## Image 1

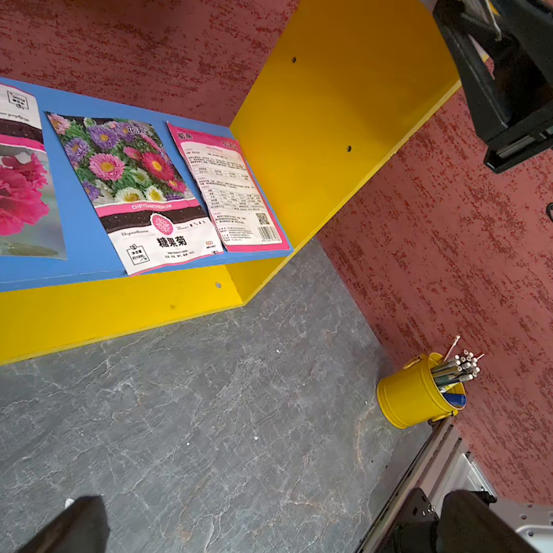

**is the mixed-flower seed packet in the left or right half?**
left

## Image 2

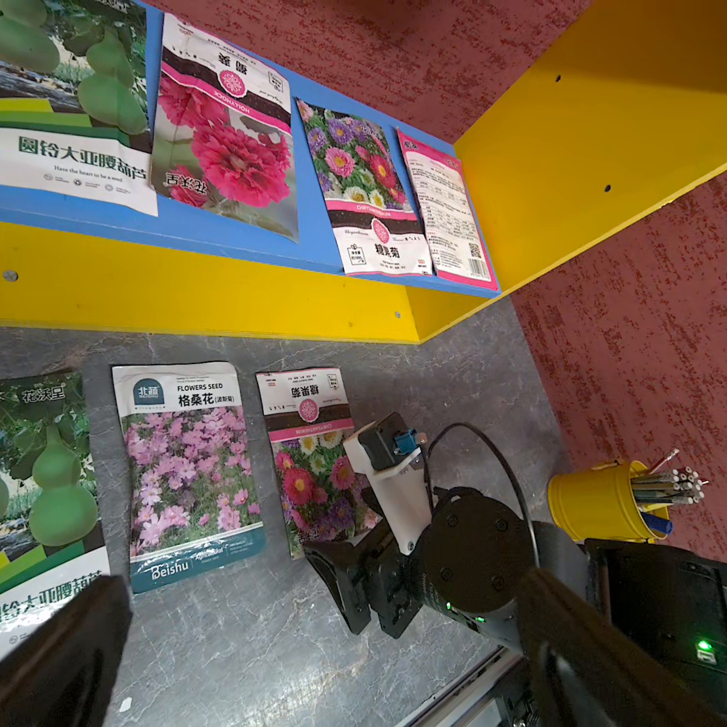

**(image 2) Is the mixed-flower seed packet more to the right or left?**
left

